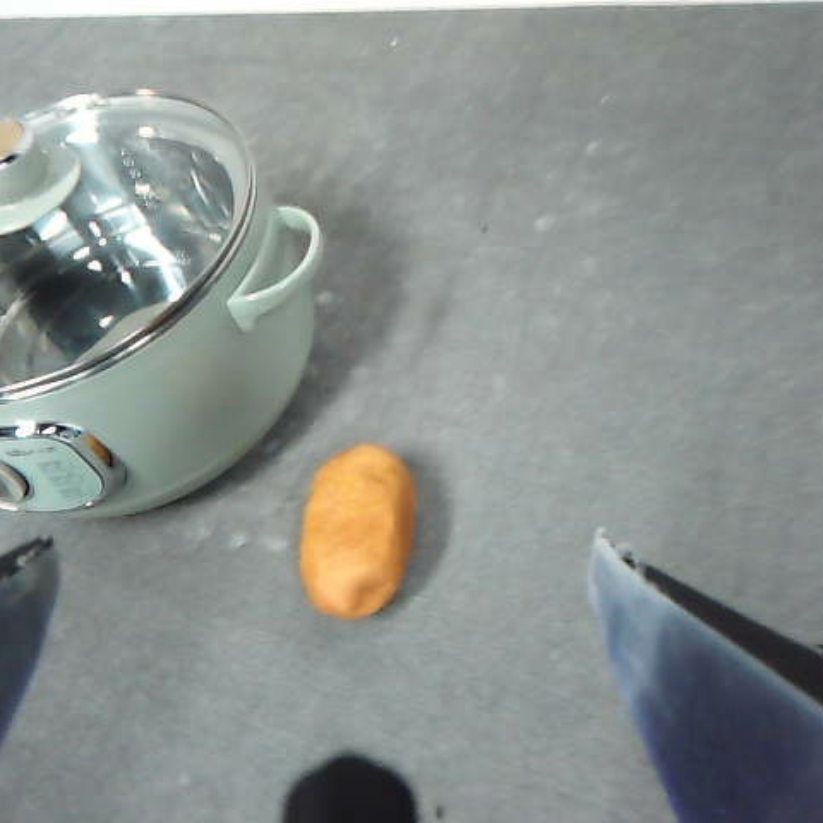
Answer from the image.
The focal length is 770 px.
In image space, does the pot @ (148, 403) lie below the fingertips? No.
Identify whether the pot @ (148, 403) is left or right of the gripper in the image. To reach the pot, the hand has to go left.
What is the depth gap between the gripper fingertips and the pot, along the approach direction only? Only counting the approach direction, the pot is forward of the fingertip plane by 24.3 centimetres.
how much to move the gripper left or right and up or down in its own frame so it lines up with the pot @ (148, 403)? The alignment correction needed for the pot @ (148, 403) in the tool frame is 9.5 centimetres to the left and 6.4 centimetres down.
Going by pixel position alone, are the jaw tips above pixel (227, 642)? Yes.
